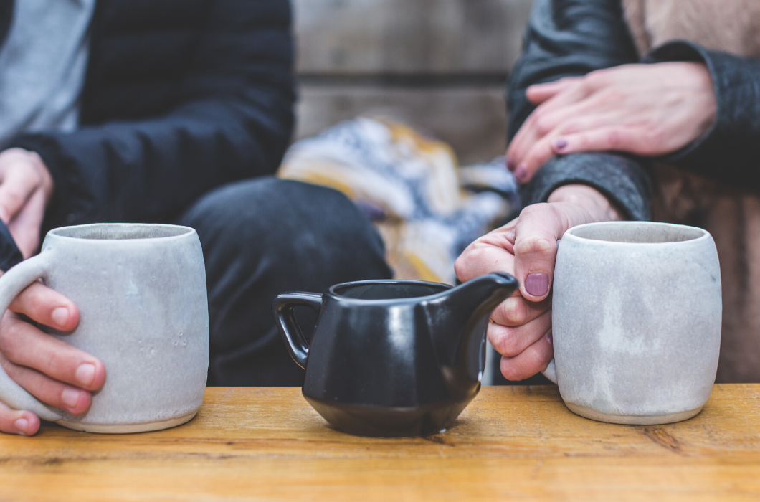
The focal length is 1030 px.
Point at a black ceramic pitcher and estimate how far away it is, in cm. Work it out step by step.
Position in the image: (393, 351)
Opposite edges: (302, 366), (484, 335)
Apparent size = √((484 − 302)² + (366 − 335)²) = 185 px
Physical size ≈ 9.1 cm
Distance = focal length × physical size ÷ apparent size = 1030 × 9.1 ÷ 185 = 50.7 cm
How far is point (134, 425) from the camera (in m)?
0.528
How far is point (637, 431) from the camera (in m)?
0.529
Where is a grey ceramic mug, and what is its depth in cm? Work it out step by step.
Position in the image: (635, 320)
Opposite edges: (632, 422), (640, 223)
Apparent size = √((640 − 632)² + (422 − 223)²) = 199 px
Physical size ≈ 10.2 cm
Distance = focal length × physical size ÷ apparent size = 1030 × 10.2 ÷ 199 = 52.8 cm
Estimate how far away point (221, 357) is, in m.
0.759
